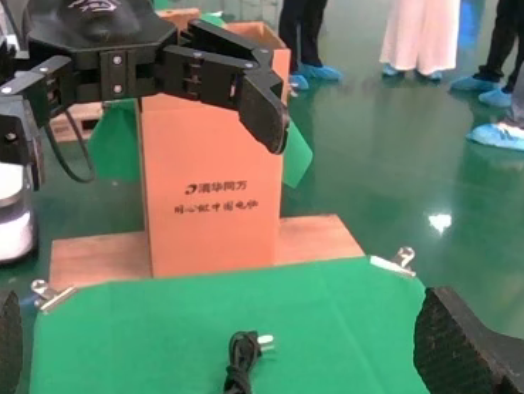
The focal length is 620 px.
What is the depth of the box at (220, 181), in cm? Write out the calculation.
True size ≈ 38.3 cm
Opposite edges: (144, 187), (280, 178)
Size in the image = sqrt((280 - 144)^2 + (187 - 178)^2) = 136 px
Depth = focal length * true size / size in the image = 620 * 38.3 / 136 = 174.6 cm
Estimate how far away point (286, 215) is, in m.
2.409
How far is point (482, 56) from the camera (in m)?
3.777
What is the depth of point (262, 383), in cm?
79.5
